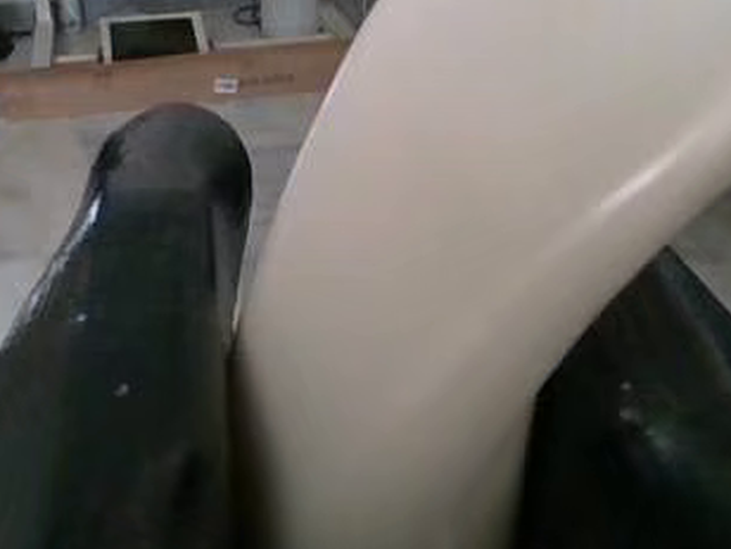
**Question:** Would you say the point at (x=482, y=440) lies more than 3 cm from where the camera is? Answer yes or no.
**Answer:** Yes

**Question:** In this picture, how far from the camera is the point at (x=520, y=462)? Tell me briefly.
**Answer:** Roughly 6.9 cm.

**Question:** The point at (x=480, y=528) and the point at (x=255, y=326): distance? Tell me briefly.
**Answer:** That's roughly 2.0 cm.

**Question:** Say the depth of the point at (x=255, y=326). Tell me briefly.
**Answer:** About 6.9 cm from the camera.

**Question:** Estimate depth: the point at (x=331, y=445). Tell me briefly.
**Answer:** 6.4 cm or so.

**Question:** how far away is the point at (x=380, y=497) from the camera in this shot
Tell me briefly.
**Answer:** Maybe 6.4 cm.

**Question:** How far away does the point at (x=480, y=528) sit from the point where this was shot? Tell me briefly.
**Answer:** About 6.9 cm from the camera.

